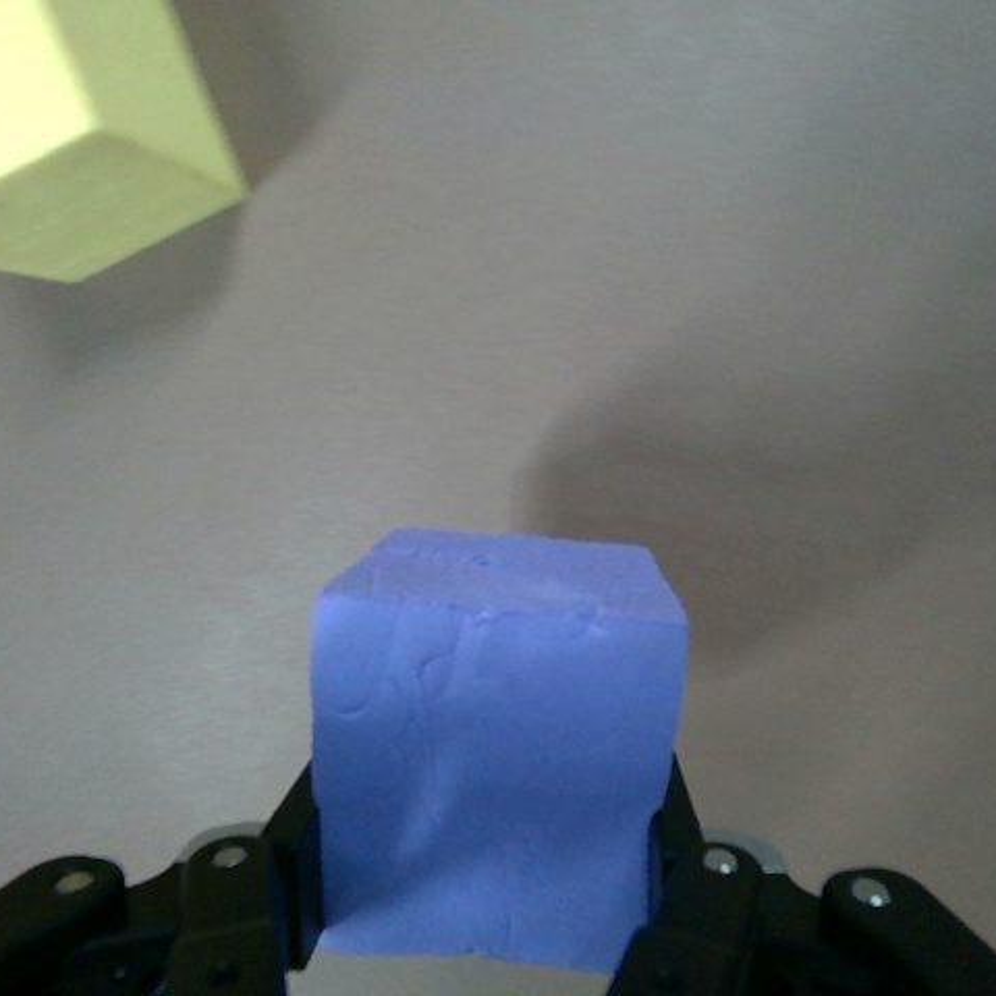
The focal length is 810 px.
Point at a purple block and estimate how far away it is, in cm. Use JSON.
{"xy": [501, 675], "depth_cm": 11.8}
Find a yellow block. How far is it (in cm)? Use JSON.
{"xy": [48, 129], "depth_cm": 16.2}
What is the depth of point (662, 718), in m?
0.119
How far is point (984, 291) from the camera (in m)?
0.199
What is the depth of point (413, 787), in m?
0.121
